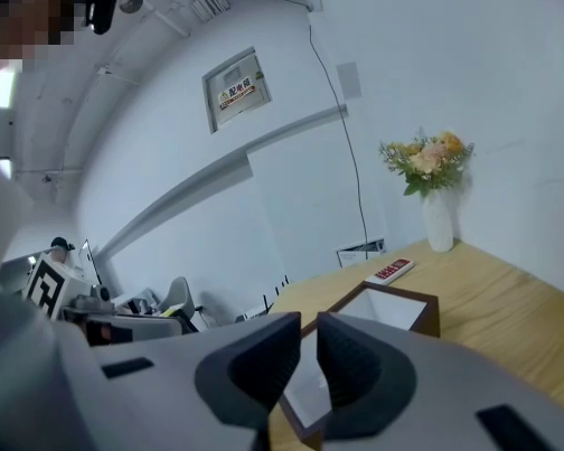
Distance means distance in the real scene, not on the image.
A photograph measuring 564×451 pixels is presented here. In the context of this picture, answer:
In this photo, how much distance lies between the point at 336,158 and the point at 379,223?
17.62 inches

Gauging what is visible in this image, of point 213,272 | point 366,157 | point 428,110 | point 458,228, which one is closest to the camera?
point 428,110

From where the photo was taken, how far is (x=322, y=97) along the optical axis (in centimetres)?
80.8

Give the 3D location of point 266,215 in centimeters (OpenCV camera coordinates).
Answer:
(-9.5, -6.3, 106.4)

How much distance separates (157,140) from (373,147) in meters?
1.70

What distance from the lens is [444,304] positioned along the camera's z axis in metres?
0.20

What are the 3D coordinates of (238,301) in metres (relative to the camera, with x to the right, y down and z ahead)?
(-0.376, 0.640, 1.359)

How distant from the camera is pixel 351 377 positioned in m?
0.06

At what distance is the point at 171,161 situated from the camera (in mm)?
1216

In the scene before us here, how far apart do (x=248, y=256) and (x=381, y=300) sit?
1112 mm

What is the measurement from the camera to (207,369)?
36 mm

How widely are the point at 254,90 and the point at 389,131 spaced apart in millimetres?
912

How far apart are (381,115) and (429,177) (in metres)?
0.51

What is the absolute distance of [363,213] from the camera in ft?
2.90

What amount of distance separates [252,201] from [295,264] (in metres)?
0.52

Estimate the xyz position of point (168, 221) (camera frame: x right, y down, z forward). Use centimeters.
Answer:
(-107.3, -4.5, 147.6)

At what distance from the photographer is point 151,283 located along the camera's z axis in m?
1.76

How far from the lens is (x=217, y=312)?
4.808 ft

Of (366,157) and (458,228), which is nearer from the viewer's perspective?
(458,228)

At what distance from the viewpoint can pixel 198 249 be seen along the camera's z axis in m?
1.40

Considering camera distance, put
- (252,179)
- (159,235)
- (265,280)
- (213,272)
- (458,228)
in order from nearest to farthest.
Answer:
(458,228), (252,179), (265,280), (213,272), (159,235)

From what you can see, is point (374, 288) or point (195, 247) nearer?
point (374, 288)
